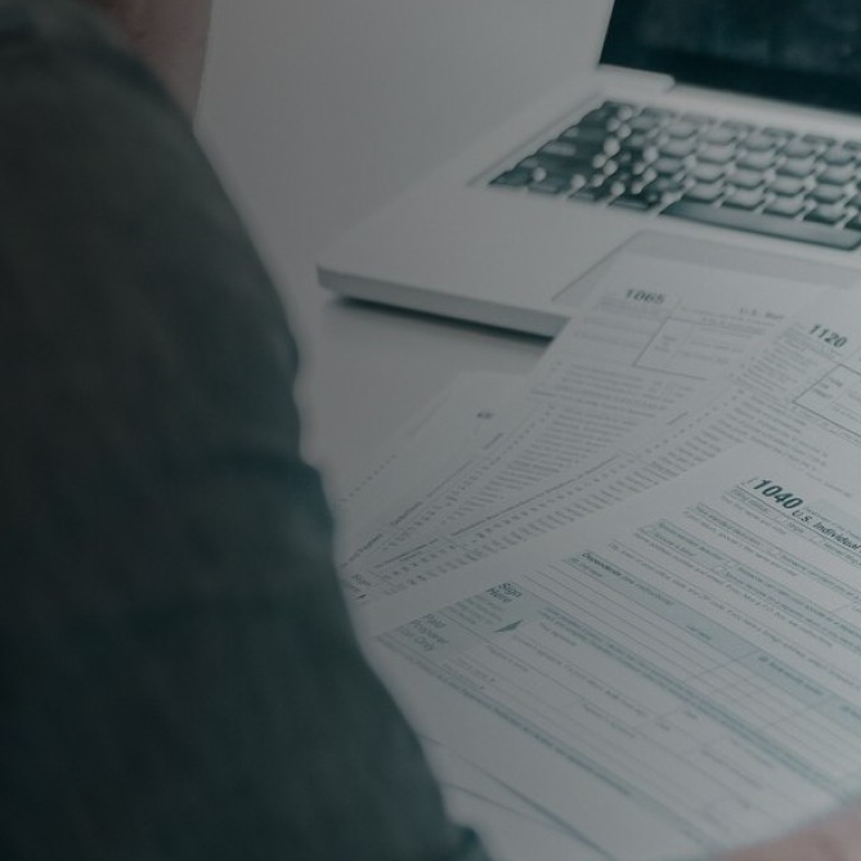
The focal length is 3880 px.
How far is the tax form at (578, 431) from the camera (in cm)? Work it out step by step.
Edge pixels: (350, 593), (737, 275)
Physical size: about 20.1 cm
Apparent size = sqrt((737 - 350)^2 + (593 - 275)^2) = 501 px
Depth = focal length * physical size / apparent size = 3880 * 20.1 / 501 = 155.7 cm
